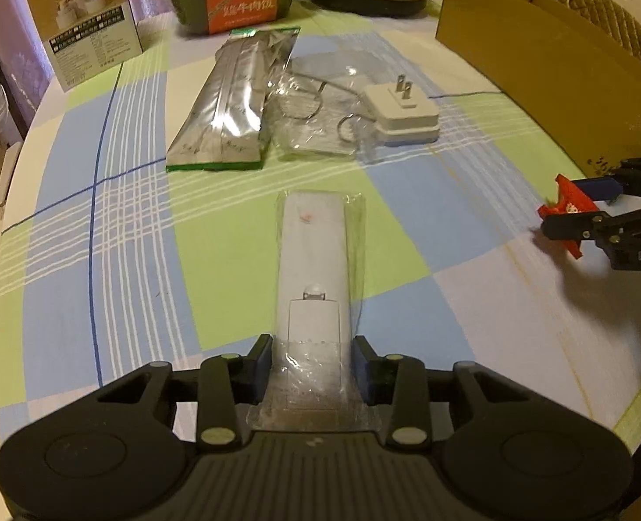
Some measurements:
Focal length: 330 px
<question>Along the viewing direction, how far away is the surface at (x=312, y=351)?
1. 40.6 centimeters
2. 14.6 centimeters
3. 24.4 centimeters
4. 8.8 centimeters</question>
<answer>2</answer>
<question>Depth check: which is nearer the camera, the surface at (x=293, y=95) or the surface at (x=129, y=76)?
1. the surface at (x=293, y=95)
2. the surface at (x=129, y=76)</question>
<answer>1</answer>
<question>Is the surface at (x=381, y=454) at less than 3 centimeters from the camera?
1. Yes
2. No</question>
<answer>2</answer>
<question>Need depth of the surface at (x=73, y=222) from the camera.
1. 21.5 centimeters
2. 44.4 centimeters</question>
<answer>1</answer>
<question>Would the surface at (x=87, y=228) be more than 10 centimeters from the camera in this shot?
1. Yes
2. No</question>
<answer>1</answer>
